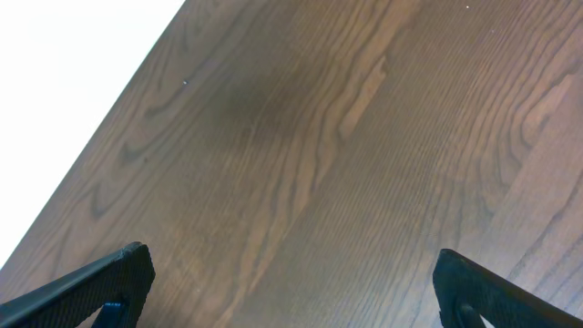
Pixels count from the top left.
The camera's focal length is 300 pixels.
How far away does the spot at (324, 41) sit from the point where this was shot, in m? Return JSON. Answer: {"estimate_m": 0.410}
Give me the range from the camera to the spot at (414, 179). Report lengths in m. Return JSON. Answer: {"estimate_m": 0.342}
camera to the spot at (440, 271) longer than camera to the spot at (373, 104)? Return JSON. Answer: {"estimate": false}
What distance separates the spot at (518, 162) from the spot at (414, 179), in m? Return JSON. Answer: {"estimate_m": 0.110}
